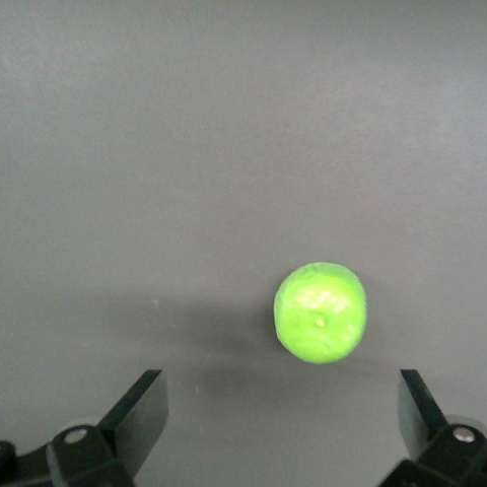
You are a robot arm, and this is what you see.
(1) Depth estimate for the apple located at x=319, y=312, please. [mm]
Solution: 264
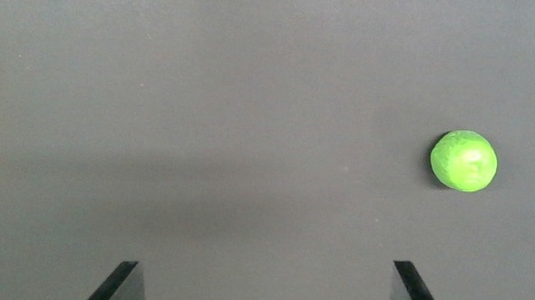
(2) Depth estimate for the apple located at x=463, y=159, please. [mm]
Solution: 498
